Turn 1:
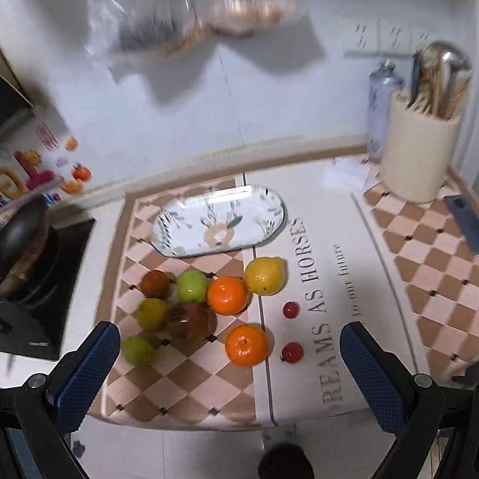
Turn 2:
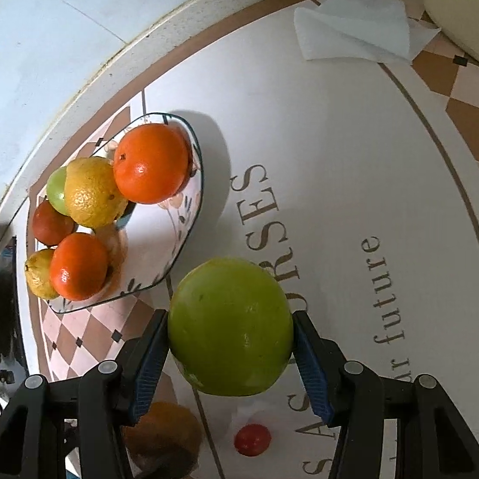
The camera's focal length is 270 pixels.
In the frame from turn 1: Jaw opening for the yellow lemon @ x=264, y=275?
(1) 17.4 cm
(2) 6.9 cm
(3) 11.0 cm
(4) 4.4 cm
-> 2
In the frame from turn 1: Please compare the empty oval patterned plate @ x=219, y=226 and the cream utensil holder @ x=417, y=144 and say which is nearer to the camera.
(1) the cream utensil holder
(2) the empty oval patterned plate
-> 1
